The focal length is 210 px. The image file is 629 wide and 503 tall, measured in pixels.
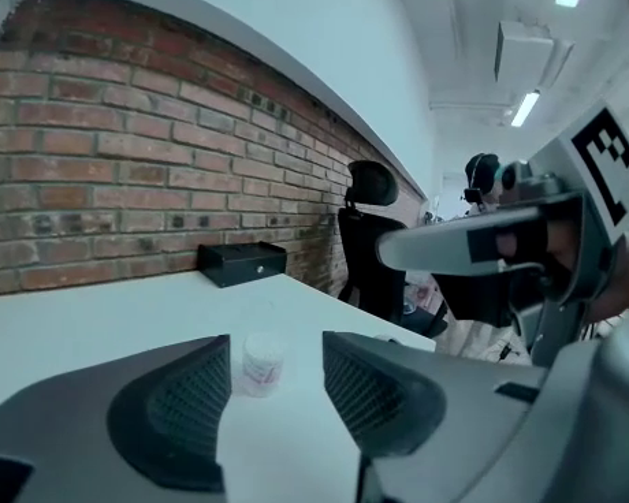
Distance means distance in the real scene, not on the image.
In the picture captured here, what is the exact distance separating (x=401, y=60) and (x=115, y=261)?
2.14 meters

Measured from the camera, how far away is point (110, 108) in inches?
9.56

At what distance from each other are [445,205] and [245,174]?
448.0cm

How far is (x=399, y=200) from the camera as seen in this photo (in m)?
2.40

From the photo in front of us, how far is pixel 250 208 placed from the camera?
2.135 feet

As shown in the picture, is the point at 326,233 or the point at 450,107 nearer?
the point at 326,233

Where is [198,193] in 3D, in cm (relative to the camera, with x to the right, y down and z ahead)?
(-30.9, -15.7, 48.7)

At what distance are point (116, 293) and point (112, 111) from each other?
0.40 metres

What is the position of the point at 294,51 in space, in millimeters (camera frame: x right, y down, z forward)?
(-32, -566, 435)

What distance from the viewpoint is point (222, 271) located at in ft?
1.53

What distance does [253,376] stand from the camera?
0.23 m

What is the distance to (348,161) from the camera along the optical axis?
1.13 meters

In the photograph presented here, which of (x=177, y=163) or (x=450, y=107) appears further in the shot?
(x=450, y=107)

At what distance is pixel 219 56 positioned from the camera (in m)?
0.40

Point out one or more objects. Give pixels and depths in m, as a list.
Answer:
- container (260, 364): 0.225 m

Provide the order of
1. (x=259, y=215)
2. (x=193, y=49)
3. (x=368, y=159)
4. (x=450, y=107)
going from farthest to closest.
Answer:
(x=450, y=107)
(x=368, y=159)
(x=259, y=215)
(x=193, y=49)

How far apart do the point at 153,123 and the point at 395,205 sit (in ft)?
7.71

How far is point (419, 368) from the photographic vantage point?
2.49 inches
